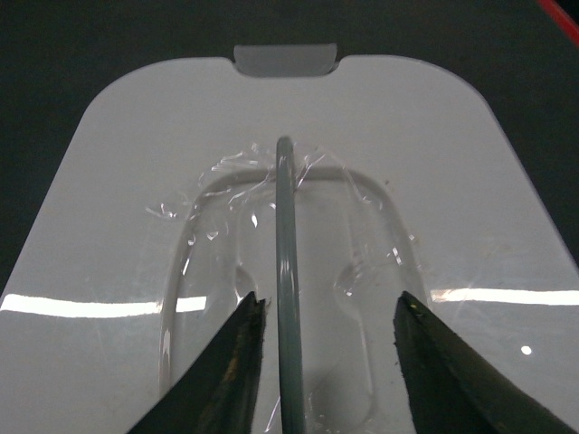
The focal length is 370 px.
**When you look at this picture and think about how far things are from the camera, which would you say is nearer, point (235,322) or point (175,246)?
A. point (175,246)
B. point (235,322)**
B.

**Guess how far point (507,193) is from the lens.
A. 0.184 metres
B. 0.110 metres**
A.

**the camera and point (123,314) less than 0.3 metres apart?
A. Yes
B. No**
A.

